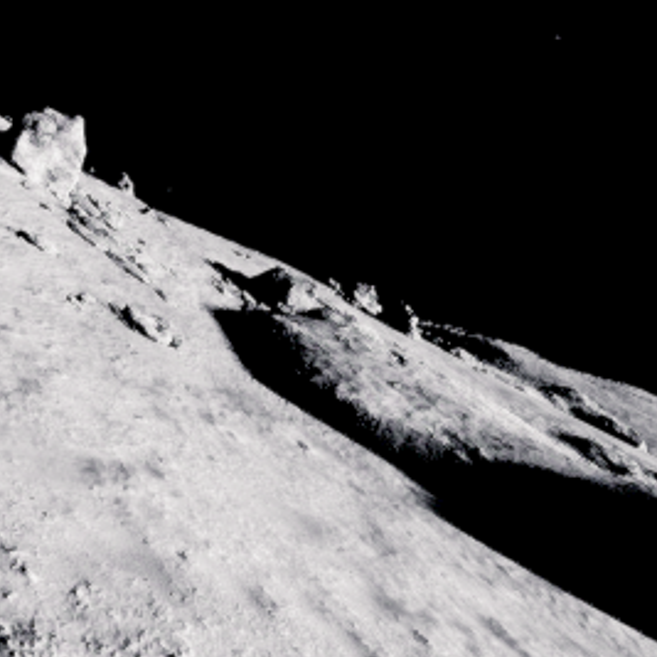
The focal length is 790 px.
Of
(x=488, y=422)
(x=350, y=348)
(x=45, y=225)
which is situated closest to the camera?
(x=45, y=225)

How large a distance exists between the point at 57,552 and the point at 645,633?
55.9 ft

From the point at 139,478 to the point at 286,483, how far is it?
461 centimetres

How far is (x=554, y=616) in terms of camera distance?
51.3 ft

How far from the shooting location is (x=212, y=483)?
33.6ft

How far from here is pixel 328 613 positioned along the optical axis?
320 inches

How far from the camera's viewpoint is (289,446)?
54.5 ft

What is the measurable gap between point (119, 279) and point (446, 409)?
1072 centimetres

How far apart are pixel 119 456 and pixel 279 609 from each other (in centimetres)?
253

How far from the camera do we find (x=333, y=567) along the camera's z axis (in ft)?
32.4

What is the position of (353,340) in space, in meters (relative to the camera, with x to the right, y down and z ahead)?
(0.70, 0.28, 30.35)

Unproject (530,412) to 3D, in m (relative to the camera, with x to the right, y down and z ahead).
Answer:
(12.43, 4.82, 57.84)

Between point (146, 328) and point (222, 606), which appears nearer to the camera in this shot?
point (222, 606)

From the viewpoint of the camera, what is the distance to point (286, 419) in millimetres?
19899

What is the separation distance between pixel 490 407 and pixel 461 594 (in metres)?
18.5

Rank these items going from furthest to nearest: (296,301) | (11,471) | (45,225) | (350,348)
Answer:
(296,301) → (350,348) → (45,225) → (11,471)

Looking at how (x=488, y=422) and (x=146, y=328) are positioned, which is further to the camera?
(x=488, y=422)

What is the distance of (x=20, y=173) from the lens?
27219 mm

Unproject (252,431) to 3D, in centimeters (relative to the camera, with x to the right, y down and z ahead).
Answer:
(-155, 190, 1577)

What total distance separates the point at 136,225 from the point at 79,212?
23.4ft

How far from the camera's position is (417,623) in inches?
381

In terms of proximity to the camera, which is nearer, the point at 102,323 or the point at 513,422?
the point at 102,323

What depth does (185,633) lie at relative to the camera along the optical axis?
577 centimetres
